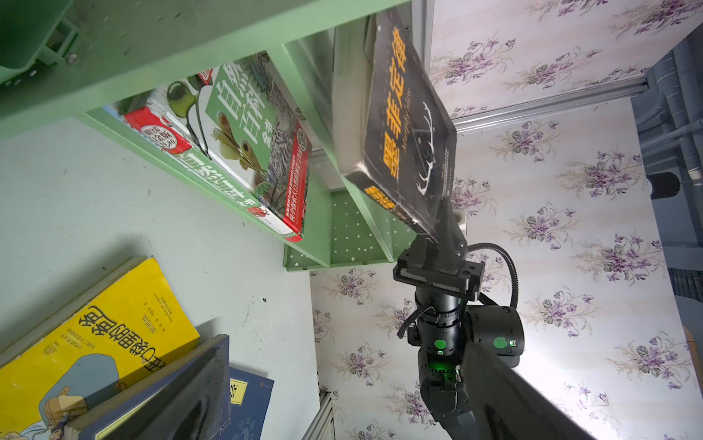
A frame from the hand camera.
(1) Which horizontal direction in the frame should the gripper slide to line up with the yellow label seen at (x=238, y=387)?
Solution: left
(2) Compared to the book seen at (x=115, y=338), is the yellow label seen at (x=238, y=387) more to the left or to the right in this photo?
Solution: right
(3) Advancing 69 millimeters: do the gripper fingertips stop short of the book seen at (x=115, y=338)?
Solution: yes
